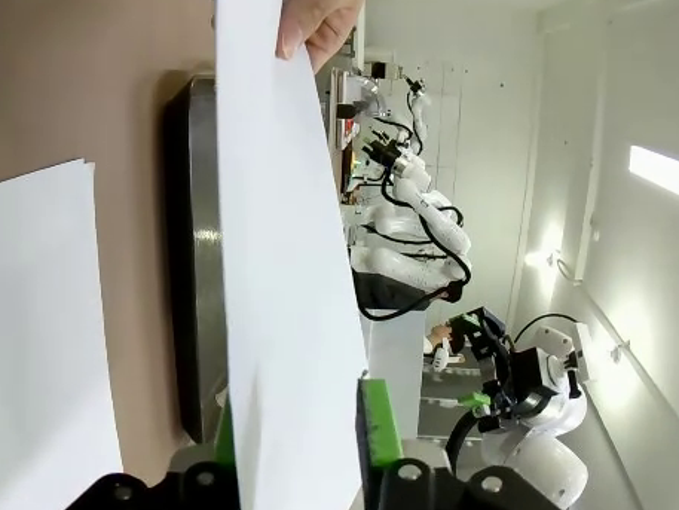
depth from camera for the spot at (141, 378)
a) 0.9 m
b) 0.4 m

b

What depth does the camera see the spot at (654, 97) at?
a) 1.3 m
b) 2.4 m

b

Estimate the real-world distance between the spot at (589, 263) and the spot at (162, 428).
a) 6.0 m
b) 1.9 m
c) 3.4 m
d) 10.8 m

c

Need the camera-distance difference: the spot at (394, 284) minus the spot at (162, 428).
a) 7.1 m
b) 3.7 m
c) 1.9 m
d) 1.0 m

c

Need depth of the spot at (375, 235) from the camera.
a) 4.7 m
b) 2.7 m

b

Distance of the spot at (589, 263) from the lens?
a) 3.3 m
b) 5.5 m

a

please estimate depth for the spot at (128, 33)
a) 0.4 m
b) 0.5 m
c) 0.8 m

a

Kindly provide the distance between the spot at (394, 284) and the spot at (128, 33).
a) 21.2 m
b) 9.9 m
c) 4.6 m
d) 2.1 m

d

